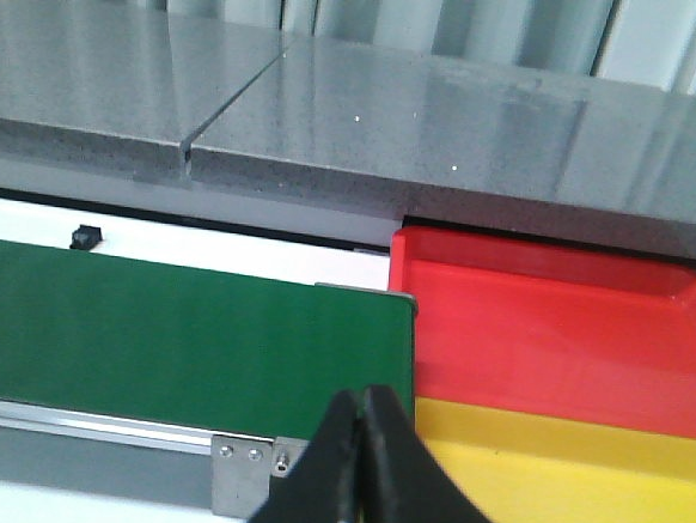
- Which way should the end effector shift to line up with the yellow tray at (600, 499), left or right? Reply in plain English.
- From what I can see, right.
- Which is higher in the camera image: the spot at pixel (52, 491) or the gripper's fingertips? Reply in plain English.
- In the camera image, the gripper's fingertips appear higher than the spot at pixel (52, 491).
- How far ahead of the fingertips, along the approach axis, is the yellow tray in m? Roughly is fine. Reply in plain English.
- 0.22 m forward.
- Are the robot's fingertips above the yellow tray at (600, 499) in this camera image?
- Yes.
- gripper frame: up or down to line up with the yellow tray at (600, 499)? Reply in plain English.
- It's down in the gripper's frame.
